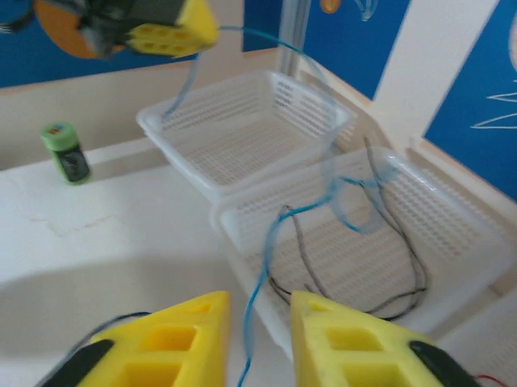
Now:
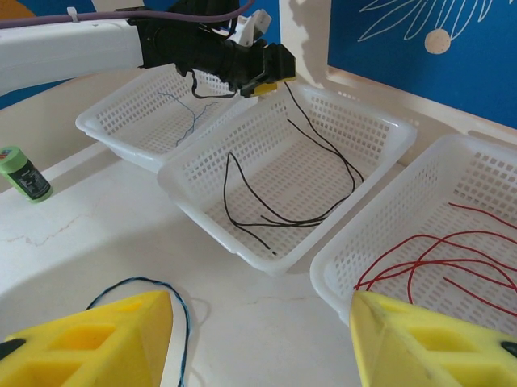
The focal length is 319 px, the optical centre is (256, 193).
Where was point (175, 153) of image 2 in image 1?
[235, 189]
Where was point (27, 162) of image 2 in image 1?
[76, 143]
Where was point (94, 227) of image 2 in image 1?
[122, 235]
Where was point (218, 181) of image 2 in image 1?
[268, 229]
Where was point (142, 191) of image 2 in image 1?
[183, 209]
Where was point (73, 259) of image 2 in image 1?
[90, 265]
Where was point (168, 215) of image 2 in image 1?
[203, 248]
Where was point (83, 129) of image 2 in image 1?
[142, 125]
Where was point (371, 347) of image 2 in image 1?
on the gripper
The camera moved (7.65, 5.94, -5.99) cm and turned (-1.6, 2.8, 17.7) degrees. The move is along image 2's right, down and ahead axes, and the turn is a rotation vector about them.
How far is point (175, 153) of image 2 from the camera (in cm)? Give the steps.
In image 1: (235, 189)
Lens distortion: small
With the camera's turn undone = (235, 189) rotated by (1.6, -2.8, -17.7) degrees = (218, 189)
Parallax in x = 218 - 175 = 43 px
Pixels from centre = 218 - 256 = -38 px
Depth = (focal length * move right - pixels from centre * move ahead) / parallax = (319 * 7.65 - (-38) * (-5.99)) / 43 = (2440.35 - 227.62) / 43 = 2212.73 / 43 = 51.5 cm
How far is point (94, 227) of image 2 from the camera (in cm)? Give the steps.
In image 1: (122, 235)
Lens distortion: small
With the camera's turn undone = (122, 235) rotated by (1.6, -2.8, -17.7) degrees = (122, 269)
Parallax in y = 269 - 227 = 42 px
Pixels from centre = 269 - 193 = 76 px
Depth = (focal length * move down - pixels from centre * move ahead) / parallax = (319 * 5.94 - 76 * (-5.99)) / 42 = (1894.86 - (-455.24)) / 42 = 2350.1 / 42 = 56.0 cm
